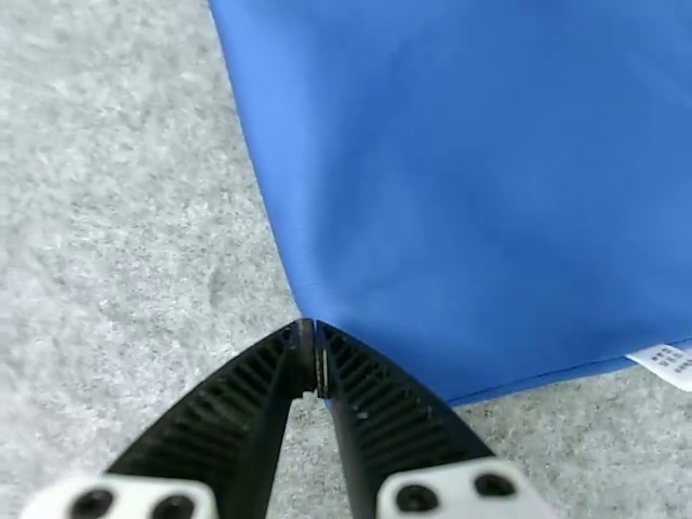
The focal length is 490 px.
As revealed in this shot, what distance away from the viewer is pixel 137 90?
0.502 feet

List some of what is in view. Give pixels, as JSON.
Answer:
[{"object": "white label", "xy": [665, 359]}]

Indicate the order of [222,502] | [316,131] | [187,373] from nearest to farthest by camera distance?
[222,502]
[316,131]
[187,373]

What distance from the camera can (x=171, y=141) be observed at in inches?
6.18

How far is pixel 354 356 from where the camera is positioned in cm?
11.2

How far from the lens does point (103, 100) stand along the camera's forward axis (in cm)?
15.3

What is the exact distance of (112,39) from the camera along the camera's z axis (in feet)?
0.490

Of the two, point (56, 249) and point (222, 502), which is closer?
point (222, 502)

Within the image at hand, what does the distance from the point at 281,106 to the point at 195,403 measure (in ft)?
0.296

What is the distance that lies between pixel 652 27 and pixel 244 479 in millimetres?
176

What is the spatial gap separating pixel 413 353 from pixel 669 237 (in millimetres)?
90

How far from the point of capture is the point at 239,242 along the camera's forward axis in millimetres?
165

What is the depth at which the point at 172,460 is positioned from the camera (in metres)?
0.083

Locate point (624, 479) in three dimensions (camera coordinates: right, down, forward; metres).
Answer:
(0.117, 0.091, 0.197)

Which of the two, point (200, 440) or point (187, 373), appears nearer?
point (200, 440)

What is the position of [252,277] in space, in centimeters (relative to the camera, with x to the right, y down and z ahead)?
(-2.8, 0.8, 16.8)

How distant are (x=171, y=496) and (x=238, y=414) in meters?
0.022

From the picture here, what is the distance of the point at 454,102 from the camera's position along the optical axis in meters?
0.156
